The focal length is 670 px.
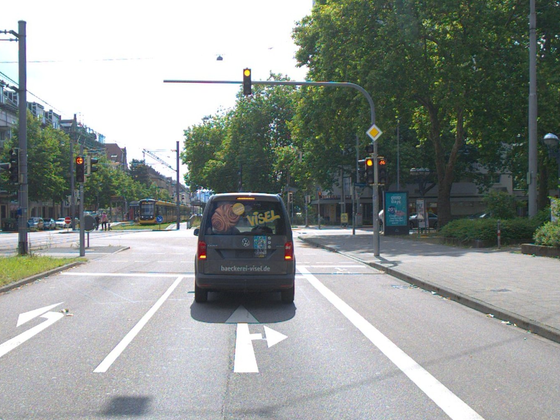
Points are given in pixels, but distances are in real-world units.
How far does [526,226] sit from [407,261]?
7.82m

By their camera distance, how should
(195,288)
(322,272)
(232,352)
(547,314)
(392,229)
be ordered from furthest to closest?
(392,229) > (322,272) > (195,288) > (547,314) > (232,352)

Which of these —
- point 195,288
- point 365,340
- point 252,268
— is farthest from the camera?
point 195,288

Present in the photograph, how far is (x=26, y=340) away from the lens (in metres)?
7.87

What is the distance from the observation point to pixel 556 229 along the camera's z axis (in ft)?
62.4

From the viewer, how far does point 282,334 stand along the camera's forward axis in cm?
854

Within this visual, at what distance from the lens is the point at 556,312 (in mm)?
9823

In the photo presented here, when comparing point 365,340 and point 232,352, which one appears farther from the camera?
point 365,340

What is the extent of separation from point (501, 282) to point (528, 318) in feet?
13.6

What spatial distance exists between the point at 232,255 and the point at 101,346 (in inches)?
134

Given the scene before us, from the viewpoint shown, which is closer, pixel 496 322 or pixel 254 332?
pixel 254 332

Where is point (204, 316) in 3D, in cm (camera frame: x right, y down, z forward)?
(-112, 151, 994)

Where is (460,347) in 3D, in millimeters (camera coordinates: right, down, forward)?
(2112, 1526, 7919)

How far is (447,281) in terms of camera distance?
545 inches

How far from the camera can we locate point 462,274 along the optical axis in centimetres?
1515

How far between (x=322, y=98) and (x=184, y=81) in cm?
2308

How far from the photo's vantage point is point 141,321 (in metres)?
9.47

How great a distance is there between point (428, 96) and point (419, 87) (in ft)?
2.98

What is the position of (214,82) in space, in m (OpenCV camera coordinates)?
(-2.15, -4.03, 22.18)

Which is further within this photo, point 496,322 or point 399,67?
point 399,67

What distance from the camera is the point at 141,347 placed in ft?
25.0

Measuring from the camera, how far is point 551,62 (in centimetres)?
3759

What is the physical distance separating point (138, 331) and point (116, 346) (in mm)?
1047
